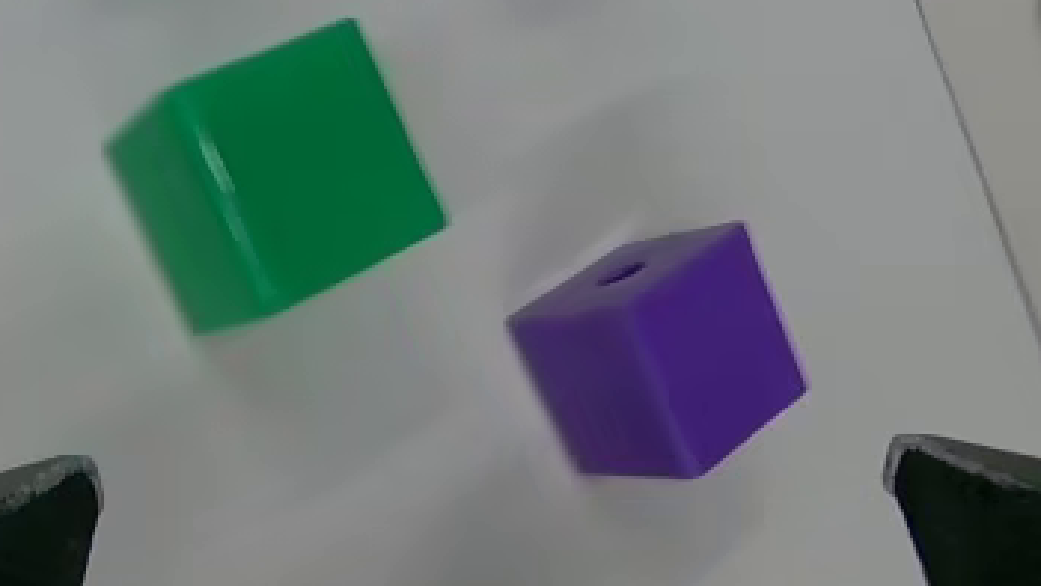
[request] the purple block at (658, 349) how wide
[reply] about 3.7 centimetres
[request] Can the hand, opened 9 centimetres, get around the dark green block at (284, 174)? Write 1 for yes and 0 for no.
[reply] 1
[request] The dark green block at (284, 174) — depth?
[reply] about 13.8 centimetres
